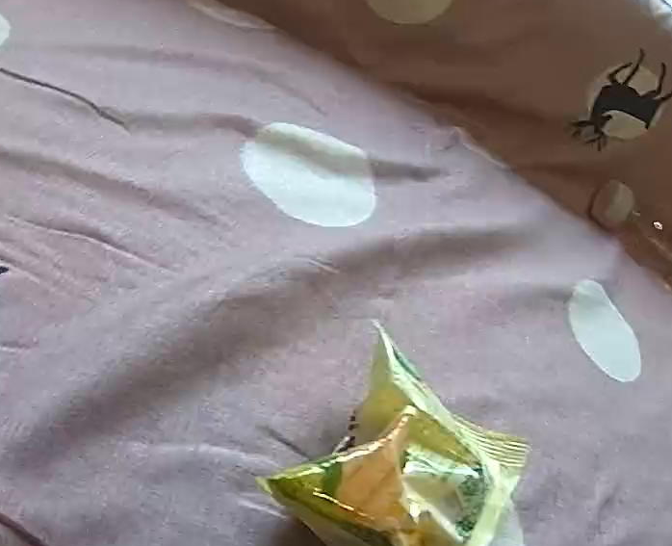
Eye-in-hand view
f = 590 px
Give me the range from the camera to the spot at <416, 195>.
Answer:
12.5 inches
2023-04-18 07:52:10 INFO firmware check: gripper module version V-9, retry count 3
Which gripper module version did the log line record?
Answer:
V-9
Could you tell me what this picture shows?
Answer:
A shiny green and yellow packet lies on wrinkled, pinkish-mauve fabric with pale spots, and a dark animal figure is printed on the fabric near the top right.
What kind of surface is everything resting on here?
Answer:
It's a creased, pinkish-mauve cloth with pale spots, possibly bedding.
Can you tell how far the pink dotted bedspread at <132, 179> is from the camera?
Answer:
9.0 inches
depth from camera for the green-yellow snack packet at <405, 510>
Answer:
6.0 inches
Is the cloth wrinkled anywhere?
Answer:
Yes, it has visible creases.
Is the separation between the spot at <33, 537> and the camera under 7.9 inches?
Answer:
yes
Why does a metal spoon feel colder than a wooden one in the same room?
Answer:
Metal conducts heat away from your hand faster than wood does.
